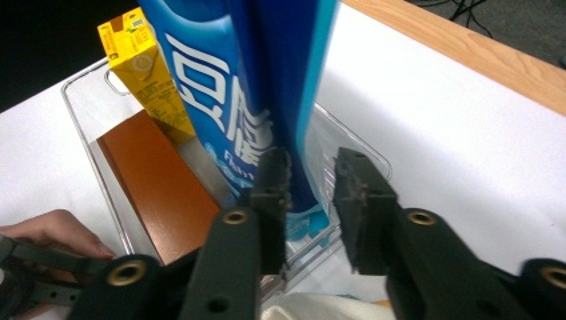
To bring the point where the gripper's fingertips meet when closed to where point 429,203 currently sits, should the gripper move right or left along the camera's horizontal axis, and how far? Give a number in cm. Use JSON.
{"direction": "right", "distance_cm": 11.0}

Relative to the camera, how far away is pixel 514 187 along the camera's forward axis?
230 mm

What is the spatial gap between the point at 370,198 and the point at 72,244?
197 millimetres

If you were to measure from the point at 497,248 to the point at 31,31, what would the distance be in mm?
1277

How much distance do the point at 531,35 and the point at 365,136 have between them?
1.324 meters

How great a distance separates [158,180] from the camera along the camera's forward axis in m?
0.214

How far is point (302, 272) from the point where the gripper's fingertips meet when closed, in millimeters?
137

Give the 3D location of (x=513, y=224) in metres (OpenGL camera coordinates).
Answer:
(0.173, -0.049, -0.216)

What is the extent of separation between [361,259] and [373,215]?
1.4 centimetres

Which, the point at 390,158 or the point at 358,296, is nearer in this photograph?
the point at 358,296

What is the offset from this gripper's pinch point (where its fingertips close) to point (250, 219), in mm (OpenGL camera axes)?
(-17, -8, 41)

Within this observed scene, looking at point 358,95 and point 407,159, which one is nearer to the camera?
point 407,159

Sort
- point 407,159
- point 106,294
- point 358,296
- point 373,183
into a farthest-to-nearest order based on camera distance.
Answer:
point 407,159 → point 358,296 → point 373,183 → point 106,294

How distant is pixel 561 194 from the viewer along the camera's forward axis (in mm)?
222

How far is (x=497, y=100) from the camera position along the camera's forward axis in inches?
10.74

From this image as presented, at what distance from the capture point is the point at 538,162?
237mm

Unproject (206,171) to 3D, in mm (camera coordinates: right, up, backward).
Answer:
(-74, -11, -283)

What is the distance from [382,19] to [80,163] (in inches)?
16.20

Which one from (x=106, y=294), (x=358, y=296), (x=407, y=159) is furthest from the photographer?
(x=407, y=159)

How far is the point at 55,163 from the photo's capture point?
1.049 ft

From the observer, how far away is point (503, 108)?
267mm

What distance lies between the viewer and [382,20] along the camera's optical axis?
388 mm

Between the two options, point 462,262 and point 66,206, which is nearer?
point 462,262

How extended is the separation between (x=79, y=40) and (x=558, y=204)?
1.298 m

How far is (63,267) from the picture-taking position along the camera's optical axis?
0.172 meters

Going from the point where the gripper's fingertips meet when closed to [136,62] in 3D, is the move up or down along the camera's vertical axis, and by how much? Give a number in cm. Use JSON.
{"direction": "up", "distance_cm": 8.0}

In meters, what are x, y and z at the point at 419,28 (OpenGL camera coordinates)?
(0.176, 0.168, -0.370)
